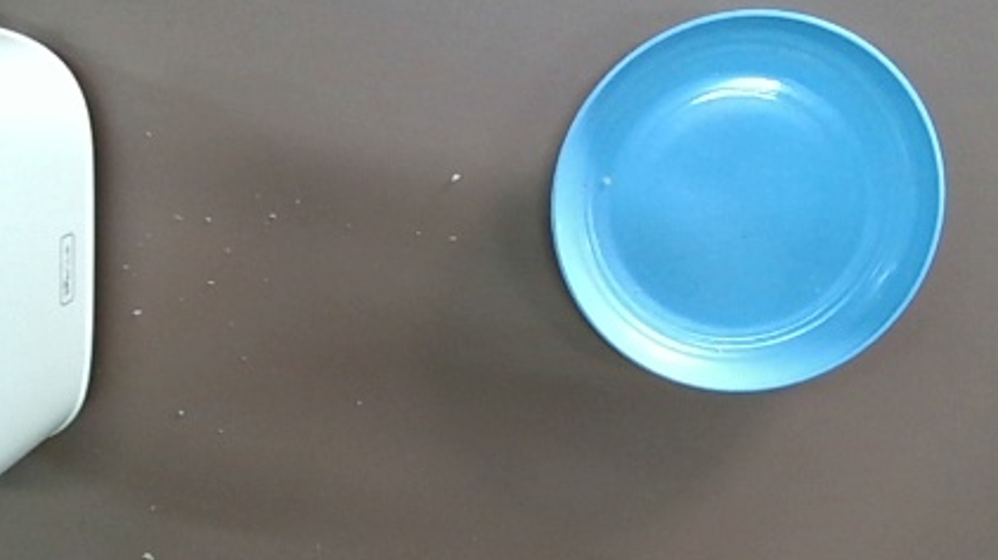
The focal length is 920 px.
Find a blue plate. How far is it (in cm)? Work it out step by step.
Location: (748, 199)
Endpoints: (554, 199), (944, 199)
Size in the image = 944 − 554 = 390 px
Real size ≈ 19.6 cm
Depth = focal length × real size / size in the image = 920 × 19.6 / 390 = 46.2 cm
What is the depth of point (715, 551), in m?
0.55
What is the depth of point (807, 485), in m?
0.53
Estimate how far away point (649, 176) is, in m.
0.48
